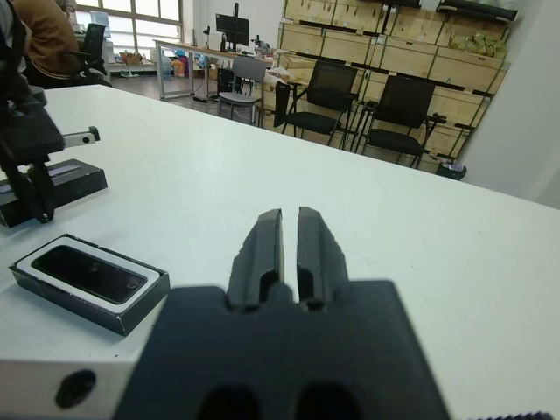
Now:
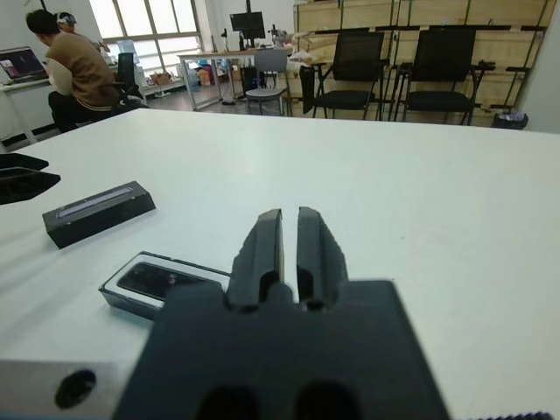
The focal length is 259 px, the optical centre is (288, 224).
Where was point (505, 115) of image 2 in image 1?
[448, 165]
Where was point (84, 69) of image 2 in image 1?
[46, 31]
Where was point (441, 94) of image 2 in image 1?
[398, 136]
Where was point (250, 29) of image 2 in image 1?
[234, 33]
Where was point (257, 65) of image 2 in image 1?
[235, 69]
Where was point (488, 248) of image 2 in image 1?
[403, 276]
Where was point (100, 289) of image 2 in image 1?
[11, 267]
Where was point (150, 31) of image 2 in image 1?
[128, 9]
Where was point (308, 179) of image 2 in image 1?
[260, 190]
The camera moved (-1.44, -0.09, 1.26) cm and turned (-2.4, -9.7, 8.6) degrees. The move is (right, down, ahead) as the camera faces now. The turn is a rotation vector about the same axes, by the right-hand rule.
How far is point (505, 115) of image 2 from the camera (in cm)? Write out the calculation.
Match in image 1: (448, 165)
Lens distortion: small
Without the rotation = (448, 165) rotated by (2.4, 9.7, -8.6) degrees = (505, 115)
Disparity in x = 505 − 505 = 0 px, too small to triangulate
Depth ≈ 214.9 cm
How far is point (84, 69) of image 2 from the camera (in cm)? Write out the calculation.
Match in image 1: (46, 31)
Lens distortion: too large to triangulate
Depth ≈ 184.1 cm
